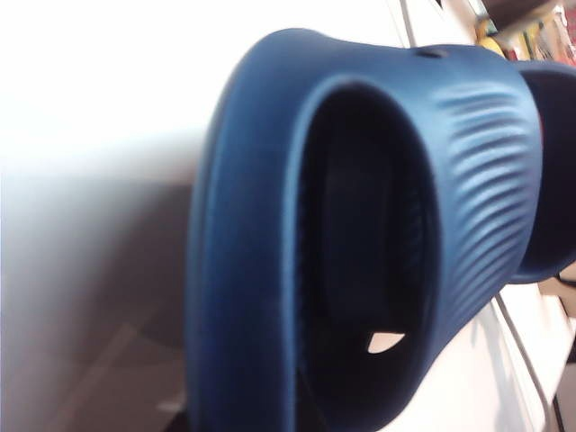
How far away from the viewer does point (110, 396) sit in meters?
0.11

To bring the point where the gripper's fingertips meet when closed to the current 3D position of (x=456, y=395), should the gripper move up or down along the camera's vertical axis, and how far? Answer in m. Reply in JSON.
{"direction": "down", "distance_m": 0.095}

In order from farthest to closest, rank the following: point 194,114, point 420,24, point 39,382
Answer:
1. point 420,24
2. point 194,114
3. point 39,382

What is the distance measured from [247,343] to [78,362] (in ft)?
0.20

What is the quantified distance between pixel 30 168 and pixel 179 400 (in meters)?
0.08

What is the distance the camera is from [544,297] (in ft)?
2.23

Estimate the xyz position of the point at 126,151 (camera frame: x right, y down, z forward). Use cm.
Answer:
(-5.3, -2.1, 12.9)

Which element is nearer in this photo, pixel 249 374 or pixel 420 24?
pixel 249 374

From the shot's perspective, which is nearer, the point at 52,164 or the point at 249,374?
the point at 249,374

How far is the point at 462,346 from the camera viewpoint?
340 mm

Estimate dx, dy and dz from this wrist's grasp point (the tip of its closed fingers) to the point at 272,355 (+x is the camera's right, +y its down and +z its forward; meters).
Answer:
(0.005, -0.013, -0.021)

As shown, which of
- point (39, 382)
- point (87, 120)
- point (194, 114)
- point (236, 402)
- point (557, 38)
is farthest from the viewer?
point (557, 38)

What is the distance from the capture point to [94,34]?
0.416ft

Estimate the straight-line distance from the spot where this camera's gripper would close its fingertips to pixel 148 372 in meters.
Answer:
0.04

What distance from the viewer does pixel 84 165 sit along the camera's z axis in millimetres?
118

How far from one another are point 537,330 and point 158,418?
613 millimetres

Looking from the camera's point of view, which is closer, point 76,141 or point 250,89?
point 250,89

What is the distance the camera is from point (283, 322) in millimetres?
74

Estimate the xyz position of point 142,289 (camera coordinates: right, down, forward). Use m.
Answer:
(-0.047, 0.022, 0.125)

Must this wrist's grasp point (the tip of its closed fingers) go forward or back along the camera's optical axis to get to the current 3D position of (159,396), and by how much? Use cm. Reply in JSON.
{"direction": "forward", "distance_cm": 2.7}

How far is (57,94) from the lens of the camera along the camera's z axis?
115 millimetres

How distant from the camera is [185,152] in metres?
0.15

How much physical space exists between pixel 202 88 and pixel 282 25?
75 mm

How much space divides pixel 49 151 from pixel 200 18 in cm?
8.7

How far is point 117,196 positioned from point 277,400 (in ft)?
0.27

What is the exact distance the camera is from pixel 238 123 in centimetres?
7.9

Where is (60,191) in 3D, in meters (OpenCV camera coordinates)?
(-0.064, -0.007, 0.112)
